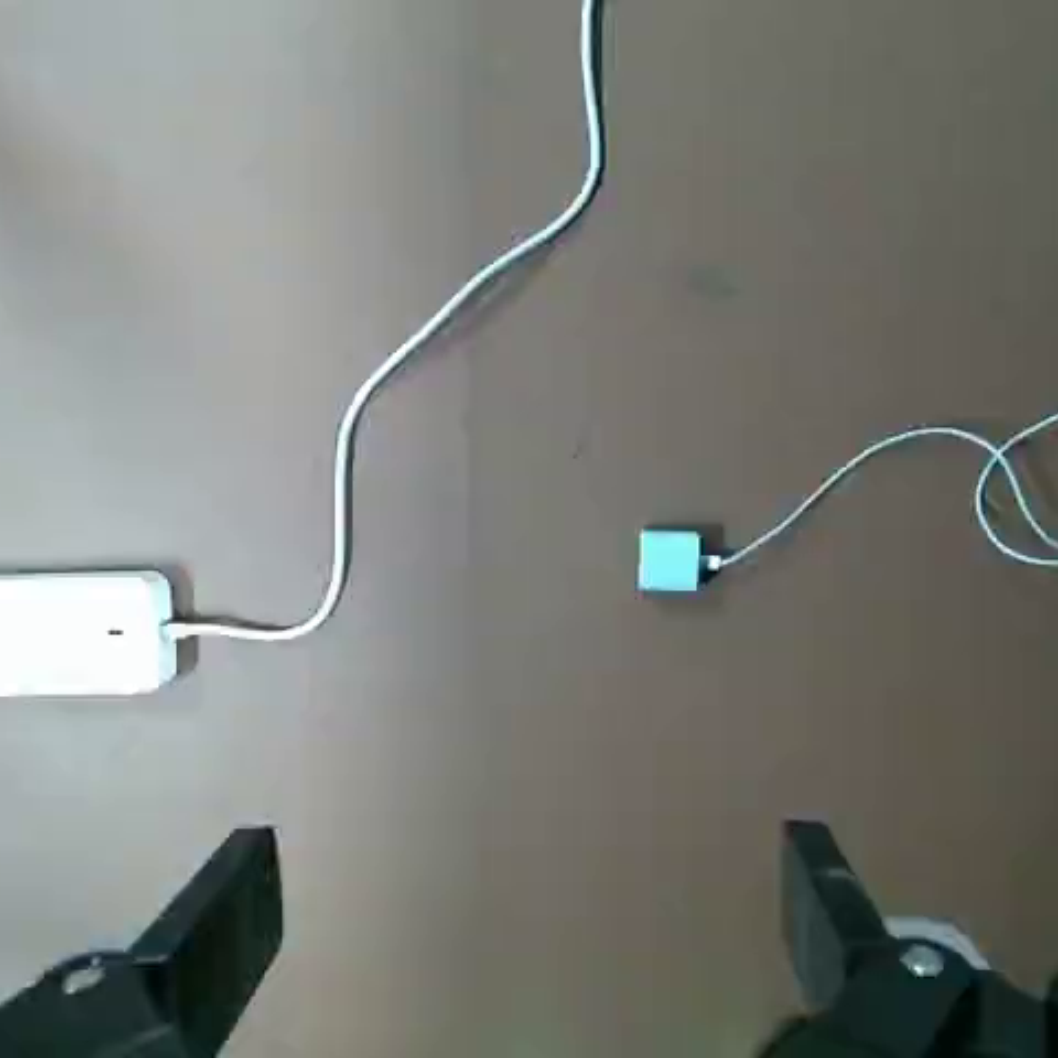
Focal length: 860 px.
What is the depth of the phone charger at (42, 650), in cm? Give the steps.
Physical span ≈ 9.1 cm
Edge pixels: (41, 573), (44, 695)
Span in pixels = √((44 − 41)² + (695 − 573)²) = 122 px
Depth = focal length × physical span / span in pixels = 860 × 9.1 / 122 = 64.1 cm
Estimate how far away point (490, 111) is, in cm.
59.9
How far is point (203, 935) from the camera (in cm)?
11.1
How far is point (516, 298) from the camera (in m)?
0.615
